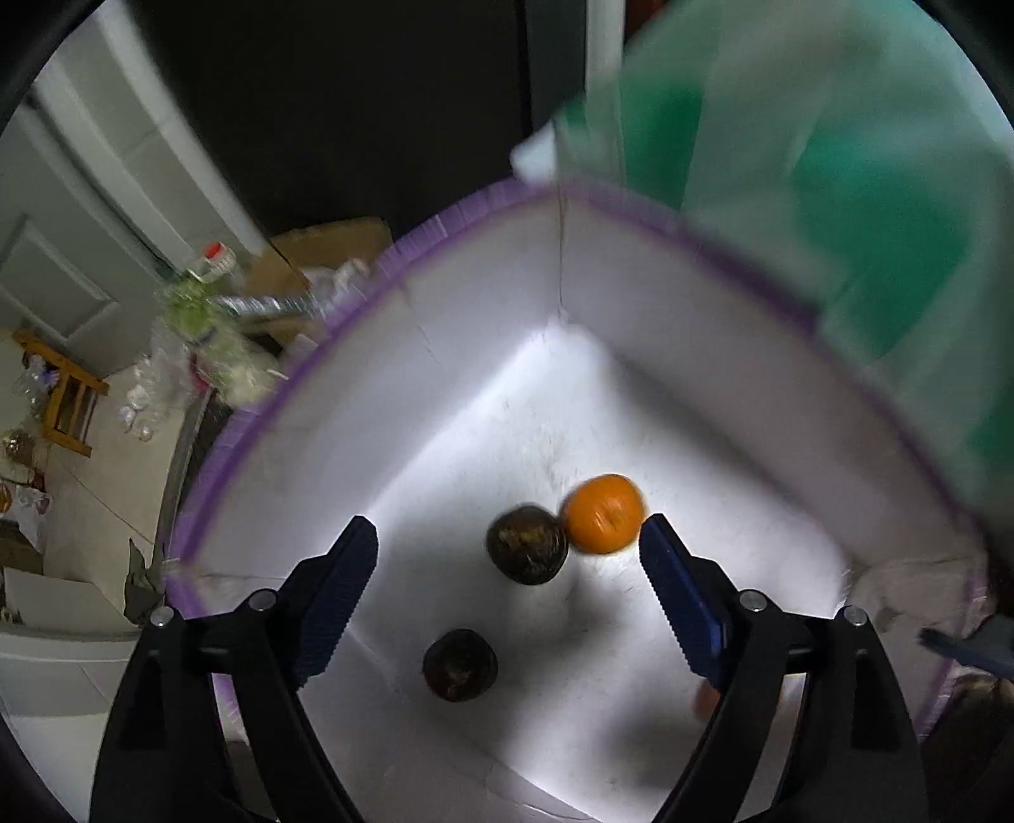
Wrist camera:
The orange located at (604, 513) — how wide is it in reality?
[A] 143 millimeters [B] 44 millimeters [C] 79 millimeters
[B] 44 millimeters
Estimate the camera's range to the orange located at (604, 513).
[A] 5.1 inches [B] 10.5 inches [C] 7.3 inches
[C] 7.3 inches
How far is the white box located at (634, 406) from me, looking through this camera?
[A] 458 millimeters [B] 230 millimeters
[B] 230 millimeters
